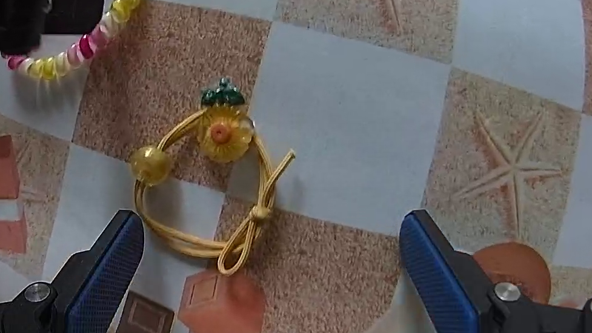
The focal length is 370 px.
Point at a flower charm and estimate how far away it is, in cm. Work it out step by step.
Location: (223, 131)
Edge pixels: (214, 88), (232, 161)
Apparent size = sqrt((232 - 214)^2 + (161 - 88)^2) = 75 px
Physical size: about 2.5 cm
Depth = focal length * physical size / apparent size = 370 * 2.5 / 75 = 12.3 cm
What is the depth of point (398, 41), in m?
0.13
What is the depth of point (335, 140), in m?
0.12
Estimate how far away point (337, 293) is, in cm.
11.8
